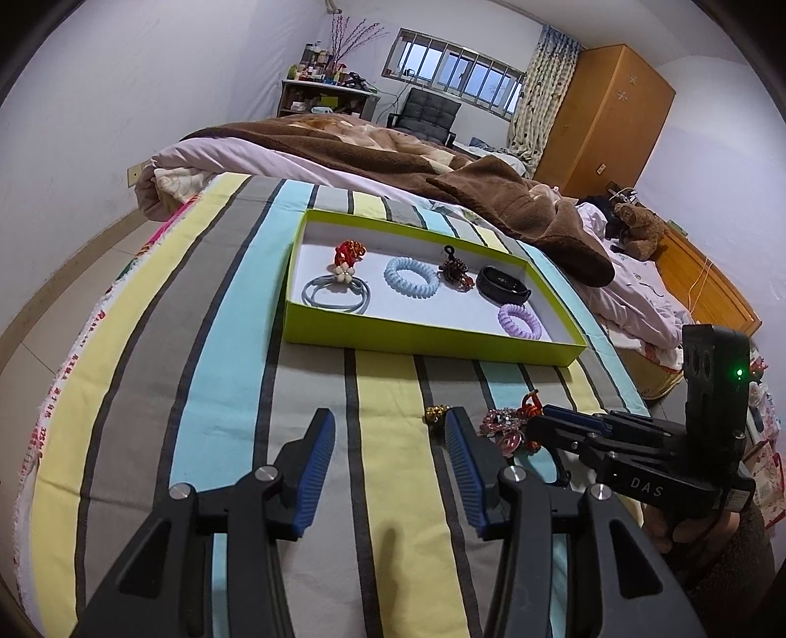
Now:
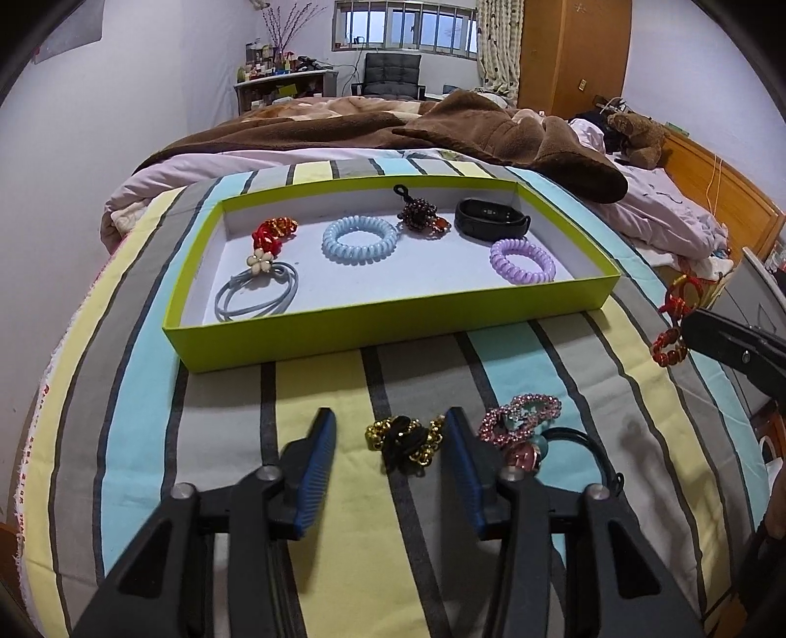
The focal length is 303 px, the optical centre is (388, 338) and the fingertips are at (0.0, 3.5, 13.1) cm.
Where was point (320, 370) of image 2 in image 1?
[387, 362]
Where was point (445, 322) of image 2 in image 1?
[466, 350]
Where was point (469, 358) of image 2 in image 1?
[480, 377]
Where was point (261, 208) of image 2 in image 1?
[333, 227]
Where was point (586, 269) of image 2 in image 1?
[562, 337]
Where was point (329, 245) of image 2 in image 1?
[393, 276]
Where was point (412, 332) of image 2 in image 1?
[449, 352]
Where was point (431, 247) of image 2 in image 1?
[459, 297]
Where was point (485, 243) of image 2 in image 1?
[496, 303]
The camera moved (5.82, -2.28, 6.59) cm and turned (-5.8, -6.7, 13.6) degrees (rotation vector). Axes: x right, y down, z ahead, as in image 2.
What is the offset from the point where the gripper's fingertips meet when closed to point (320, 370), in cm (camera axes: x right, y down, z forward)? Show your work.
Match in image 1: (387, 362)
Lens distortion: small
Without the rotation = (387, 362) rotated by (5.8, 6.7, -13.6) degrees = (424, 327)
Parallax in x = 424 − 320 = 104 px
Pixels from centre = 424 − 388 = 36 px
Depth = (focal length × move right − pixels from centre × move ahead) / parallax = (303 × 5.82 − 36 × 6.59) / 104 = (1763.46 − 237.24) / 104 = 1526.22 / 104 = 14.7 cm
Right of the camera = (x − centre x) × depth / focal length = (320 − 388) × 14.7 / 303 = -3.3 cm
Down from the camera = (y − centre y) × depth / focal length = (370 − 338) × 14.7 / 303 = 1.6 cm
From the fingertips = (right, down, depth) − fingertips = (-3.3, 1.6, 14.7) − (0.0, 3.5, 13.1) = (-3.3, -1.9, 1.6) cm
If I closed now, would that point be between the fingertips? no
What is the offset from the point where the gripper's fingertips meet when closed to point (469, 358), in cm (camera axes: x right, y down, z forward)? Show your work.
Match in image 1: (480, 377)
Lens distortion: small
Without the rotation = (480, 377) rotated by (5.8, 6.7, -13.6) degrees = (523, 320)
Parallax in x = 523 − 469 = 54 px
Pixels from centre = 523 − 388 = 135 px
Depth = (focal length × move right − pixels from centre × move ahead) / parallax = (303 × 5.82 − 135 × 6.59) / 54 = (1763.46 − 889.65) / 54 = 873.81 / 54 = 16.2 cm
Right of the camera = (x − centre x) × depth / focal length = (469 − 388) × 16.2 / 303 = 4.3 cm
Down from the camera = (y − centre y) × depth / focal length = (358 − 338) × 16.2 / 303 = 1.1 cm
From the fingertips = (right, down, depth) − fingertips = (4.3, 1.1, 16.2) − (0.0, 3.5, 13.1) = (4.3, -2.4, 3.1) cm
If I closed now, would that point be between the fingertips? no
